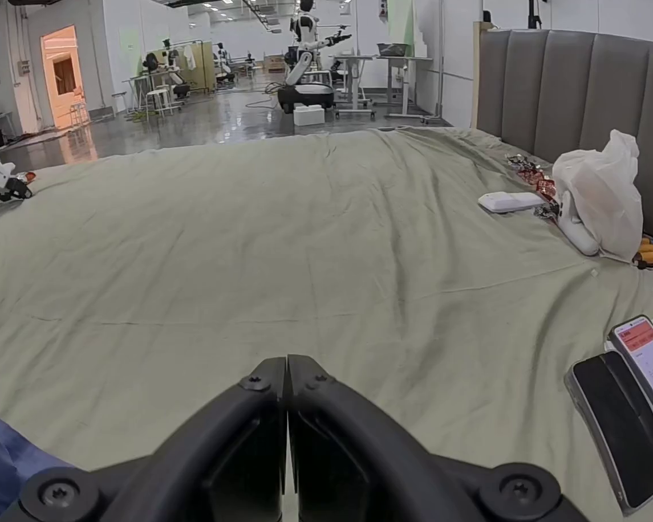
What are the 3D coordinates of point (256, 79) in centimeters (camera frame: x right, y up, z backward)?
(-132.9, 355.8, -559.0)

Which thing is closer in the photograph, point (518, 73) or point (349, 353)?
point (349, 353)

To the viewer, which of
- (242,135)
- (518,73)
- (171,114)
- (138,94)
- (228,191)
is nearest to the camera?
(228,191)

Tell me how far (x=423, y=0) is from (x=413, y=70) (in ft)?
3.051

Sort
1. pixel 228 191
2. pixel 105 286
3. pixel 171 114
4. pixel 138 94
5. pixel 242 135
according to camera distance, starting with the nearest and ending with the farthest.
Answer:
pixel 105 286 → pixel 228 191 → pixel 242 135 → pixel 171 114 → pixel 138 94

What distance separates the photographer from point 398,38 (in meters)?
3.193

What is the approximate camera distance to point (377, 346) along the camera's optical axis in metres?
0.301

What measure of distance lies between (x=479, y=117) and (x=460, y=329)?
0.929 meters

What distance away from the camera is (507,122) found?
0.817m

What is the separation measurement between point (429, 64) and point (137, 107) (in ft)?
17.442

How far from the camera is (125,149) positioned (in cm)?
311.1

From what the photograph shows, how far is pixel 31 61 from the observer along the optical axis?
3.922 m

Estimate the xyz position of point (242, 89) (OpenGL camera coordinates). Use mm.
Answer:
(-1615, 3338, -5563)

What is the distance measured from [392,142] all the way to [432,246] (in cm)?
52.2

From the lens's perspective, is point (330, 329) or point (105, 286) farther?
point (105, 286)

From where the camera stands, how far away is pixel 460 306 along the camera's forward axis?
34.0 cm

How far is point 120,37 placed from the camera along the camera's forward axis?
4509mm

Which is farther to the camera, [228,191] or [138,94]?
[138,94]

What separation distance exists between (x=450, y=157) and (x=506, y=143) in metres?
0.249

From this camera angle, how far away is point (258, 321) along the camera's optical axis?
32.8 centimetres

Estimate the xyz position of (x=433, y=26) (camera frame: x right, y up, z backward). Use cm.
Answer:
(122.1, 245.0, -274.9)

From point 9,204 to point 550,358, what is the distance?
1.185 m

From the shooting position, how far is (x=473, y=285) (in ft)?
1.204
